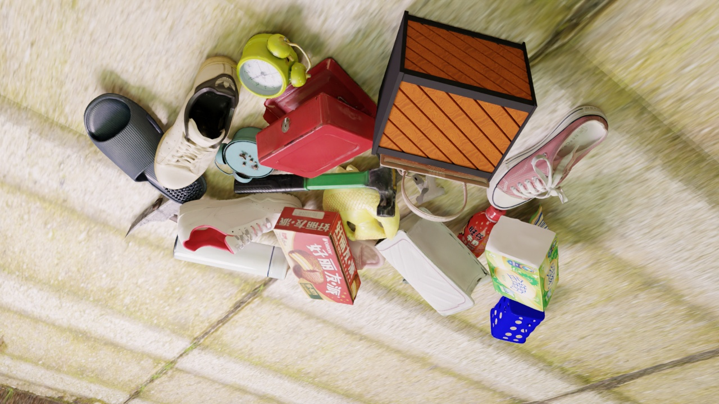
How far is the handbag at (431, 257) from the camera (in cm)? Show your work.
Edges: (398, 229), (473, 304)
Real size across the view ≈ 20.3 cm
Apparent size = √((473 - 398)² + (304 - 229)²) = 106 px
Focal length ≈ 520 px
Distance from the camera = focal length × real size / apparent size = 520 × 20.3 / 106 = 99.6 cm
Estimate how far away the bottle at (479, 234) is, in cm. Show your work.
Edges: (492, 205), (468, 248)
Real size across the view ≈ 9.3 cm
Apparent size = √((492 - 468)² + (248 - 205)²) = 49 px
Distance from the camera = focal length × real size / apparent size = 520 × 9.3 / 49 = 98.7 cm
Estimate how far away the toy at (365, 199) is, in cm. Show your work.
Edges: (322, 207), (398, 207)
Real size across the view ≈ 13.7 cm
Apparent size = 398 - 322 = 76 px
Distance from the camera = focal length × real size / apparent size = 520 × 13.7 / 76 = 93.7 cm
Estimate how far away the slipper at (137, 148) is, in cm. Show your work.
Edges: (95, 97), (197, 199)
Real size across the view ≈ 24.8 cm
Apparent size = √((197 - 95)² + (199 - 97)²) = 144 px
Distance from the camera = focal length × real size / apparent size = 520 × 24.8 / 144 = 89.6 cm
